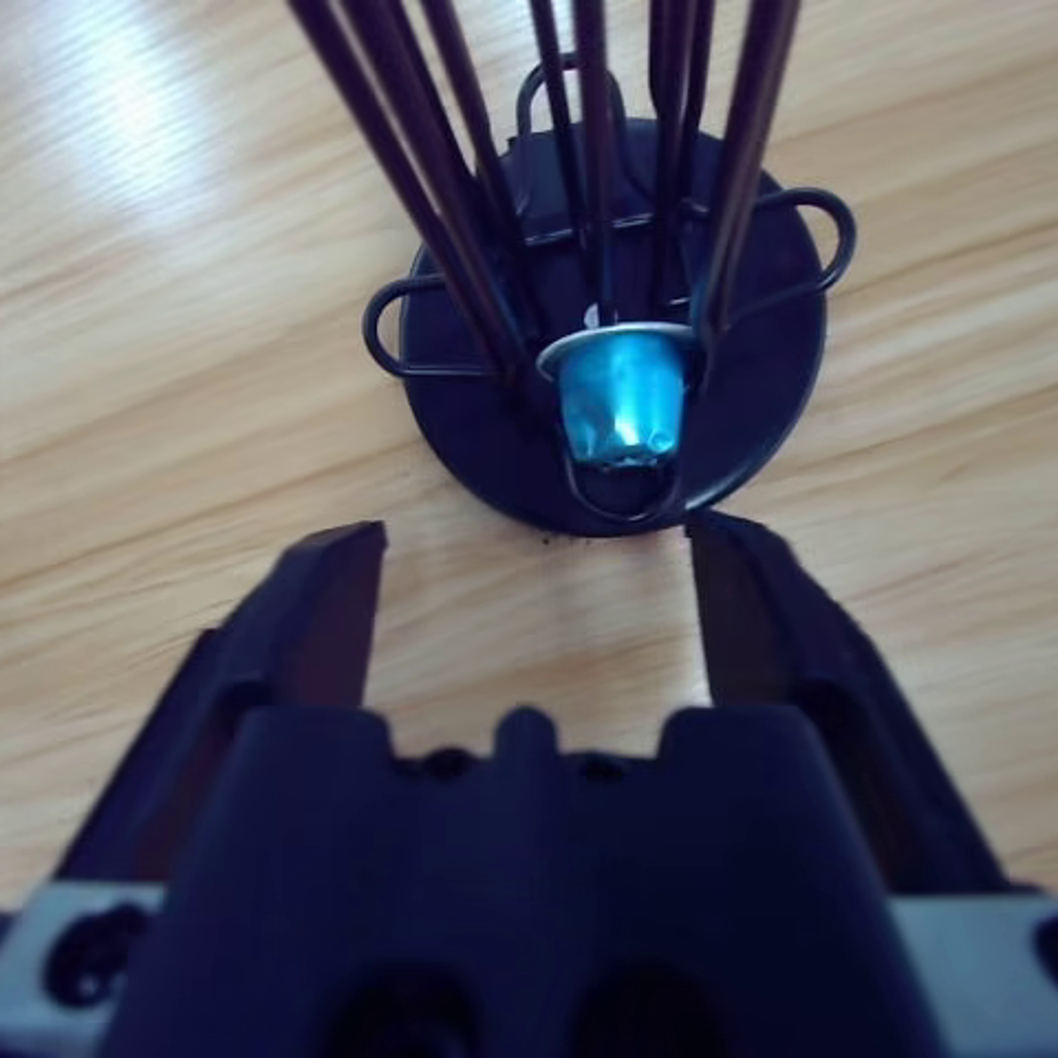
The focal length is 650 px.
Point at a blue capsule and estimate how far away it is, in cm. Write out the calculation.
Position in the image: (622, 397)
Edge pixels: (616, 325), (616, 468)
Span in the image = 468 - 325 = 143 px
Real span ≈ 3.0 cm
Distance from the camera = focal length · real span / span in the image = 650 · 3.0 / 143 = 13.6 cm
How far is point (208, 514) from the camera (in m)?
0.19
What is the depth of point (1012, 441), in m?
0.16
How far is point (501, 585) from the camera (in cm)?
17.8
